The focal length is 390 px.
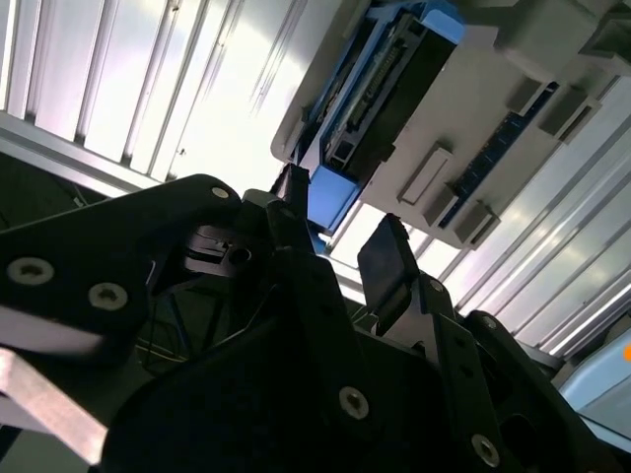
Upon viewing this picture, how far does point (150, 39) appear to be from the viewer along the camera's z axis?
11.39 inches

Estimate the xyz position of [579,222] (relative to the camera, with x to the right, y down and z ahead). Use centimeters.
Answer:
(25.2, -1.1, 36.7)

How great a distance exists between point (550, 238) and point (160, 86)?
378 millimetres

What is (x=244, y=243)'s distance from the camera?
10.6 centimetres

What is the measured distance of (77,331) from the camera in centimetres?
6.0

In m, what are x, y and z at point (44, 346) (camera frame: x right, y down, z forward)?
(-0.043, 0.018, 0.061)

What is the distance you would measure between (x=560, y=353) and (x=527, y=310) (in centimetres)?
8.5

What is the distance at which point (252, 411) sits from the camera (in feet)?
0.22

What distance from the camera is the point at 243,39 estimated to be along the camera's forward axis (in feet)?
0.95

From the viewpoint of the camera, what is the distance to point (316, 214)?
18.3 cm

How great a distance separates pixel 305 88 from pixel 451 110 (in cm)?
11.6

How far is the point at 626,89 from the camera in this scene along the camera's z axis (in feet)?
1.01

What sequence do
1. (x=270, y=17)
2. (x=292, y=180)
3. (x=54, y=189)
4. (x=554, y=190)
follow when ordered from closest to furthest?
(x=292, y=180) < (x=270, y=17) < (x=554, y=190) < (x=54, y=189)

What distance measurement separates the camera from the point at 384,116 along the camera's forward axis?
0.537 feet

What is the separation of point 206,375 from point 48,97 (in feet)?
1.11

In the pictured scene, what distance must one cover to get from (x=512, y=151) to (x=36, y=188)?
4.587ft

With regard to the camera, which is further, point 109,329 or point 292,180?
point 292,180

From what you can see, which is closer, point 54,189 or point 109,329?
point 109,329

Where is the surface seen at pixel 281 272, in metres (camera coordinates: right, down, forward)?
(-0.008, 0.009, 0.093)

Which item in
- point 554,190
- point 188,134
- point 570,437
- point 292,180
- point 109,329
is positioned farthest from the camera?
point 554,190

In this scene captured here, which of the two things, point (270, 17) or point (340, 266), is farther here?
point (340, 266)

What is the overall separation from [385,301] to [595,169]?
1.042 feet

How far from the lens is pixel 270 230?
0.11 meters
